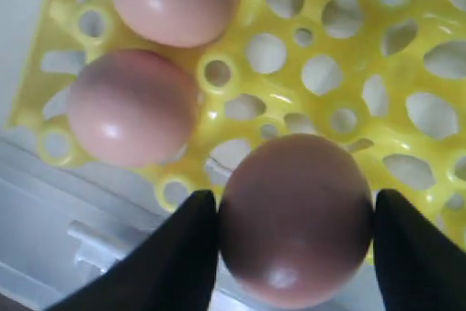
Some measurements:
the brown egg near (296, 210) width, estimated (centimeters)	4
